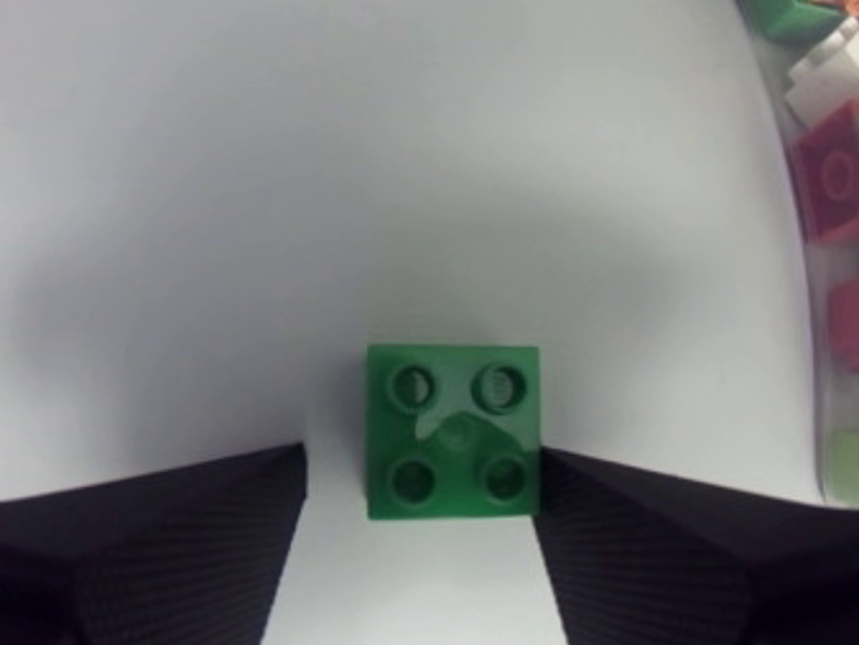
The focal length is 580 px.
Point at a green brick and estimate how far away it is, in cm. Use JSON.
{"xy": [452, 429], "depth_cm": 10.2}
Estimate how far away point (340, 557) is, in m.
0.11
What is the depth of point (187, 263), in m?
0.12
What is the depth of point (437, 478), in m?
0.10
